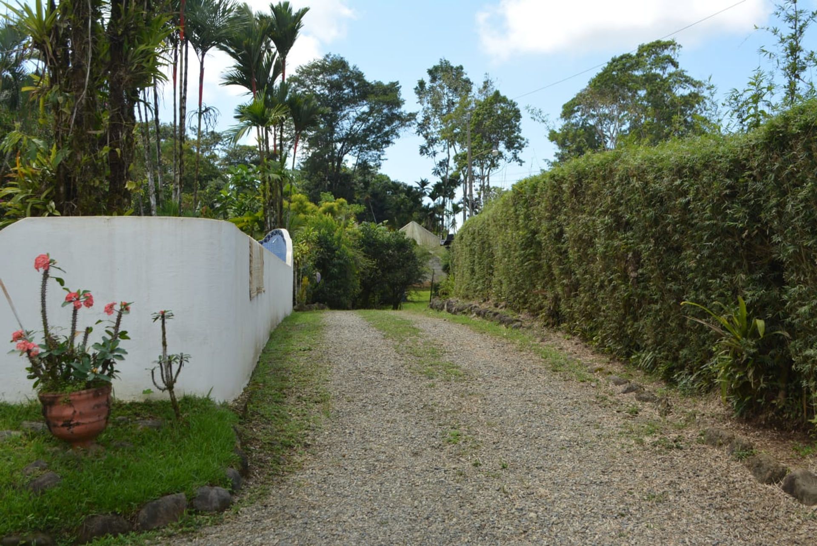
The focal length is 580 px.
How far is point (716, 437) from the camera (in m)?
4.320
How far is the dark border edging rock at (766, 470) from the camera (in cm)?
376.0
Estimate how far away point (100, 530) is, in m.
3.102
